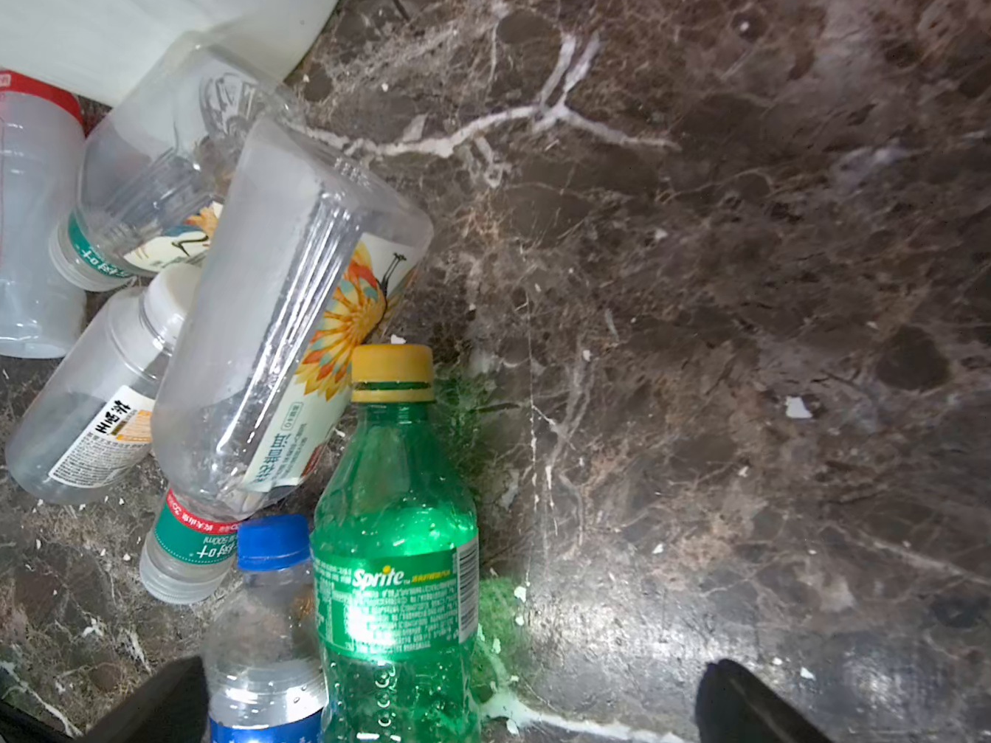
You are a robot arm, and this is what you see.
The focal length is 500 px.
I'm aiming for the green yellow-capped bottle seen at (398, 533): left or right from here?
Left

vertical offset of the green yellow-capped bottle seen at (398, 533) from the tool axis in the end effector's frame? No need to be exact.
2 centimeters down

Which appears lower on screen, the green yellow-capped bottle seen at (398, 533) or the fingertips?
The fingertips

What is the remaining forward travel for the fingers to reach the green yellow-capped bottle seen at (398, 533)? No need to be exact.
About 7 centimeters

